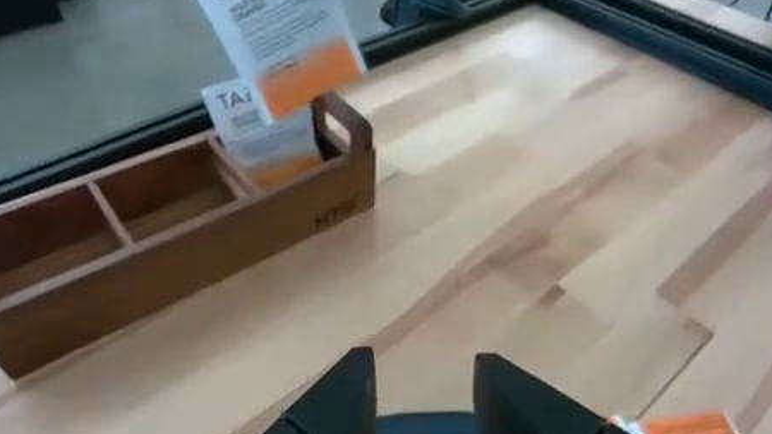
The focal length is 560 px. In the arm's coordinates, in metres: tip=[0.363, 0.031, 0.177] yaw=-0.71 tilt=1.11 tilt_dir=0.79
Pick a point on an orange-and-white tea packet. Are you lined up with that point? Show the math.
Orange-and-white tea packet: pixel (275, 36)
Spot straight below the gripper: below the picture
Offset right in the picture: about -0.061 m
Offset up in the picture: about 0.224 m
Picture right, in the arm's axes = (cos(yaw), sin(yaw)) = (cos(-0.71), sin(-0.71)) = (0.758, -0.652)
Picture up, in the arm's axes = (-sin(yaw), cos(yaw)) = (0.652, 0.758)
Move = offset right * picture right + offset up * picture up = -0.061 * (0.758, -0.652) + 0.224 * (0.652, 0.758) = (0.100, 0.210) m
New position = tip + move = (0.363, 0.031) + (0.100, 0.210) = (0.463, 0.241) m
Length of the move = sqrt(0.100^2 + 0.210^2) = 0.233 m
Lined up (within 0.02 m)? 0.233 >= 0.02, so no
